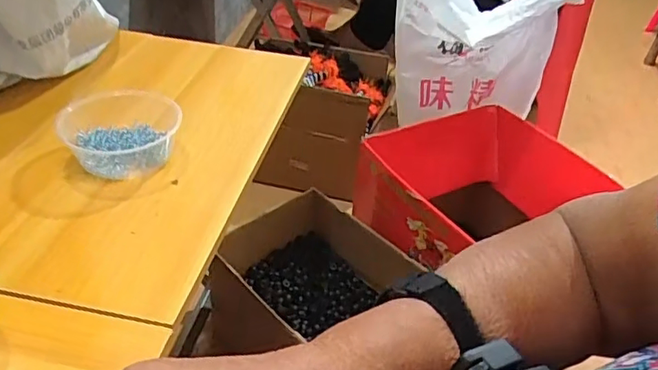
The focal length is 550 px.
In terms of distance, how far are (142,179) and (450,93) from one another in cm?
74.1

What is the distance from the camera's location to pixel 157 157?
0.673 meters

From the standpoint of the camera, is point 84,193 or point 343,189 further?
point 343,189

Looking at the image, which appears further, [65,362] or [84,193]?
[84,193]

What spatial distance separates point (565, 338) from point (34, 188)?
577 millimetres

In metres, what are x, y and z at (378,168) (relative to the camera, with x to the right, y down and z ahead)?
(0.093, -0.030, 1.028)

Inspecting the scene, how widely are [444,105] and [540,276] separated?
919 millimetres

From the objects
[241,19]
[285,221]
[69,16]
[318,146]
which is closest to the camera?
[69,16]

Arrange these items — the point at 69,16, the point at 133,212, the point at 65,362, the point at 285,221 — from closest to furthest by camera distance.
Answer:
the point at 65,362, the point at 133,212, the point at 69,16, the point at 285,221

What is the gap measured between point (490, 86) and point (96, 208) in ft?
2.670

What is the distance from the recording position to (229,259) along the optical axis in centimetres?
105.0

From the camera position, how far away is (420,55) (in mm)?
1109

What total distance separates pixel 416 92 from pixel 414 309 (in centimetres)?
98.7

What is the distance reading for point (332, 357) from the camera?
9.10 inches

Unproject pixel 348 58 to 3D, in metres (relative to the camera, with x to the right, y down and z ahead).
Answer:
(0.052, -0.340, 1.469)

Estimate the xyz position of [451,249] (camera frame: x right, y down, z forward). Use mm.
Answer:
(196, 103, 881)

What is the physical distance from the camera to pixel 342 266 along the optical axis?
1.077 meters

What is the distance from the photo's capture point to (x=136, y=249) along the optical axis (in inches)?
22.78

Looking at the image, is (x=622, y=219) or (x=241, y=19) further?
(x=241, y=19)

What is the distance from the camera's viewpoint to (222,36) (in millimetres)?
2260

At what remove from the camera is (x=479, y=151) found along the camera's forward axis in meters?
1.182

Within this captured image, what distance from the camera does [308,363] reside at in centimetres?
22.4

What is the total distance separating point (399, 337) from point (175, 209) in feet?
1.446
